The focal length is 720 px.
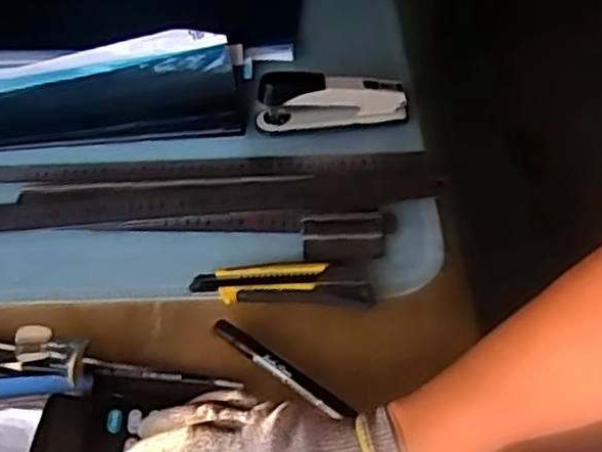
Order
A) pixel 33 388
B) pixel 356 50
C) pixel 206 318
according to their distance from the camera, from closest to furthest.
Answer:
pixel 33 388 < pixel 206 318 < pixel 356 50

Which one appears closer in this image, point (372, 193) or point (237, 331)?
point (237, 331)

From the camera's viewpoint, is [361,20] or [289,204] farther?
[361,20]

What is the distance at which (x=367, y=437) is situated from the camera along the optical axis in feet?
1.35

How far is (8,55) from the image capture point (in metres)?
0.83

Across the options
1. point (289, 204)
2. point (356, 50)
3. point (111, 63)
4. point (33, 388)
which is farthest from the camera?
point (356, 50)

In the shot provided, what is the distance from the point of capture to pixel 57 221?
66.4 centimetres

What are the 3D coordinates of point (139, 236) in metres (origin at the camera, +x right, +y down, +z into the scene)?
(-0.147, 0.010, 0.651)

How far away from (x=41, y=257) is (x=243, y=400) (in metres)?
0.28

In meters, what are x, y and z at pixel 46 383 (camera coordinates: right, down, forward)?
(-0.193, 0.120, 0.537)

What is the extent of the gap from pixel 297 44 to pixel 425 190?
0.876 ft

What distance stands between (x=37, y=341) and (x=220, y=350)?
0.466 feet

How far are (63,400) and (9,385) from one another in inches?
2.81

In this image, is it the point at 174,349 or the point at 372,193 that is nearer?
the point at 174,349

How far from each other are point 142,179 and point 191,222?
0.08m

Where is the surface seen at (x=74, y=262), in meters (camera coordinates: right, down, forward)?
(-0.203, 0.032, 0.635)

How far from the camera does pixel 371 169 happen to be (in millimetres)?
701

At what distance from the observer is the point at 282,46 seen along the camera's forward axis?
0.82m

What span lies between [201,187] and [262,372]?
0.21 m

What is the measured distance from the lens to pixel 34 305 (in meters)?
0.62

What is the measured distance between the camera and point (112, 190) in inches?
27.13

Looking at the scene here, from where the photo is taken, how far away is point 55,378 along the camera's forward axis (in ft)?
1.77

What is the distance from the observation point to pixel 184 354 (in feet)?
1.89
